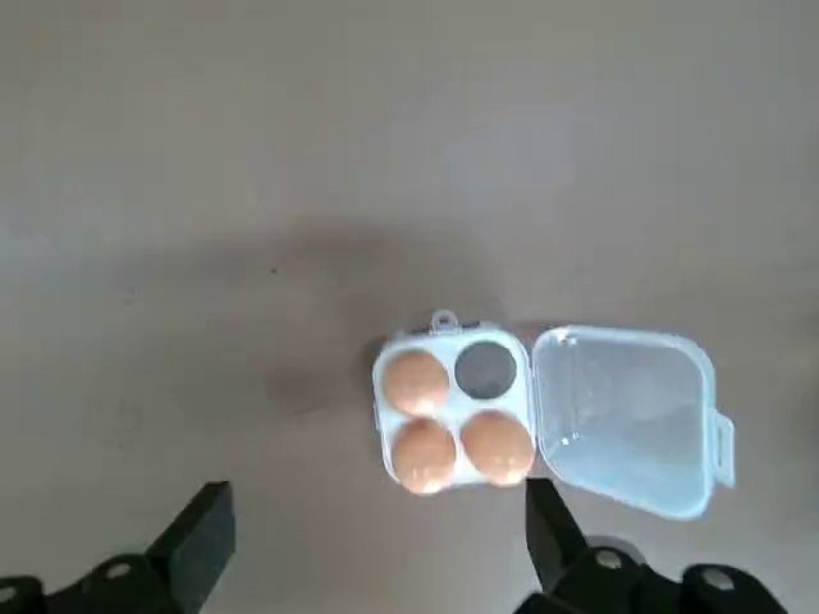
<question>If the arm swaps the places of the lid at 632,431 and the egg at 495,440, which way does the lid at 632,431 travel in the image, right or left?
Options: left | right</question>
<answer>left</answer>
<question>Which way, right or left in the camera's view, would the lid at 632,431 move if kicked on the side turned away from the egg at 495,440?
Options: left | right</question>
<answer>left</answer>
